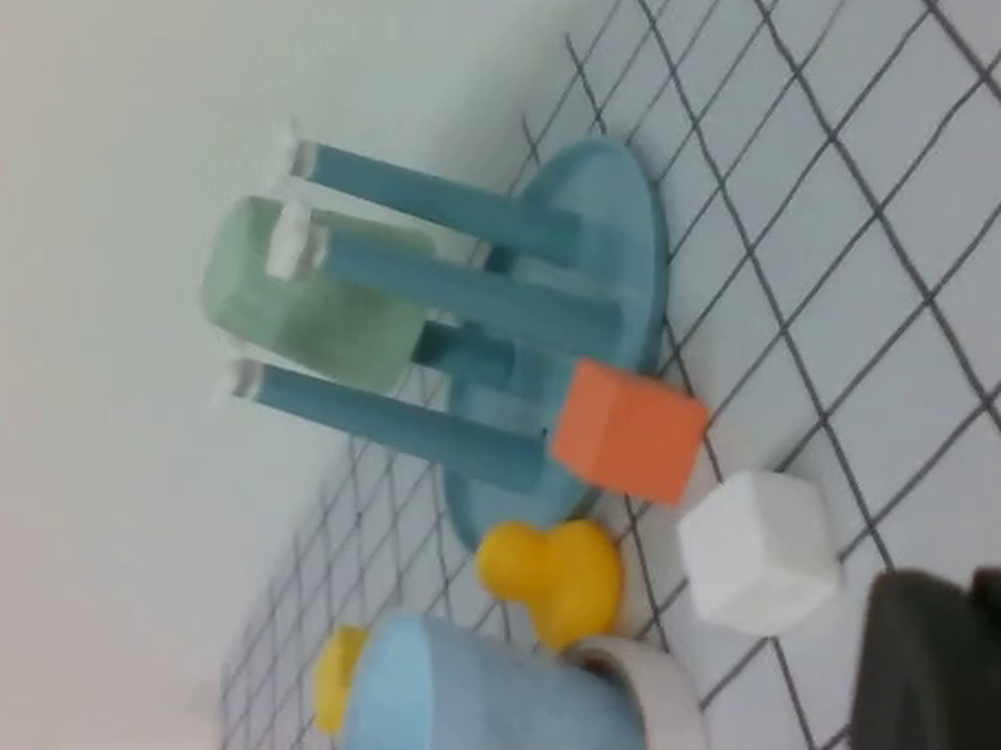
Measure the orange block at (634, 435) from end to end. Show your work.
True span ≈ 4.1 cm
Edge pixels: (563, 413), (695, 454)
Span in the image = sqrt((695 - 563)^2 + (454 - 413)^2) = 138 px
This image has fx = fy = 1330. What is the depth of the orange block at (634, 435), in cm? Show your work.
Depth = focal length * true span / span in the image = 1330 * 4.1 / 138 = 39.5 cm
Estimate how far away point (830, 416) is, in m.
0.350
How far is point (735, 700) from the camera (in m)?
0.354
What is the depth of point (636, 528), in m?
0.419
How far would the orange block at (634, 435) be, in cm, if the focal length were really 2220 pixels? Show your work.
Depth = focal length * true span / span in the image = 2220 * 4.1 / 138 = 66.0 cm
